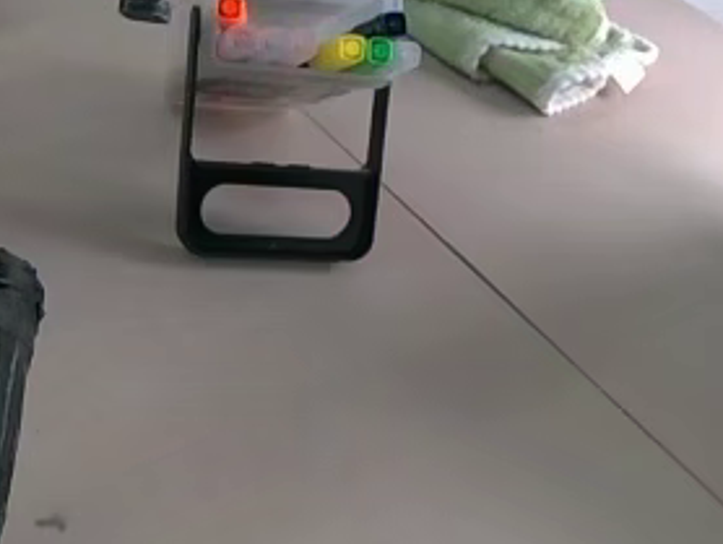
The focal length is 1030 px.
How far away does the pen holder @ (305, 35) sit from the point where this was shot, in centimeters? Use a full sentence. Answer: The estimated depth of the pen holder @ (305, 35) from the camera is 34.6 cm.
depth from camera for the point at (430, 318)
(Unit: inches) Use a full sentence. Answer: Looking through the camera, the point at (430, 318) is about 14.9 in away.
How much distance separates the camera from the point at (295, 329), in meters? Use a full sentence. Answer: The range from the camera to the point at (295, 329) is 0.356 m.
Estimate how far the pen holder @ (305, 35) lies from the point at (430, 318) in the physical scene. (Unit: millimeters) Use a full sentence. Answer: Measured point to point, the point at (430, 318) and the pen holder @ (305, 35) are 111 mm apart.
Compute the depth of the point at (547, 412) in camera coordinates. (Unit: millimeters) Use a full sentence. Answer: The point at (547, 412) is at a depth of 354 mm.
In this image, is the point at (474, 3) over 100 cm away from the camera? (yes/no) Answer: no
